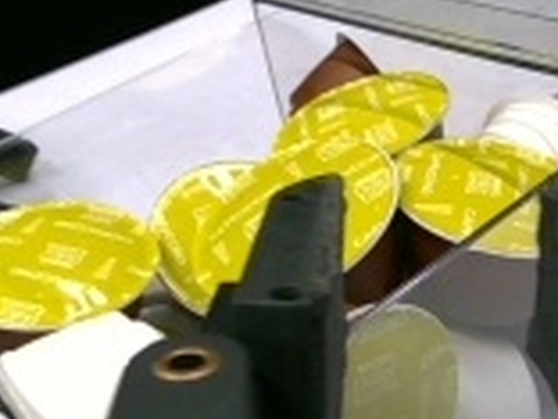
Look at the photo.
The picture puts the spot at pixel (73, 367) at a depth of 15.9 cm.
Judging by eye, the spot at pixel (441, 109) is 20.9 cm from the camera.
Seen from the camera, the spot at pixel (355, 105) lies at a depth of 22.7 cm.
